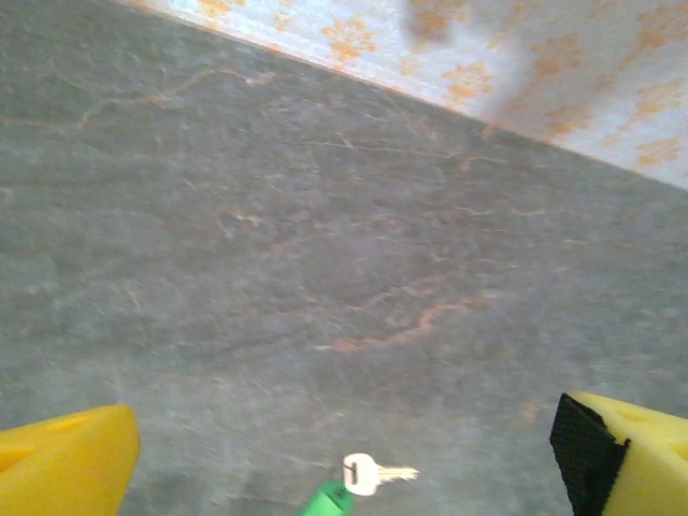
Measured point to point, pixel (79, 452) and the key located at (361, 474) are 9.5 in apart.
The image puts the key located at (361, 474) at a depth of 11.1 in.
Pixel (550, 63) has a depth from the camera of 17.9 in.
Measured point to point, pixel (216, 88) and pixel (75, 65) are 4.7 in apart.
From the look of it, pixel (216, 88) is 15.9 in from the camera.
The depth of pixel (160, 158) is 13.7 in.
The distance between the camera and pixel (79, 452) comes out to 3.0 in.
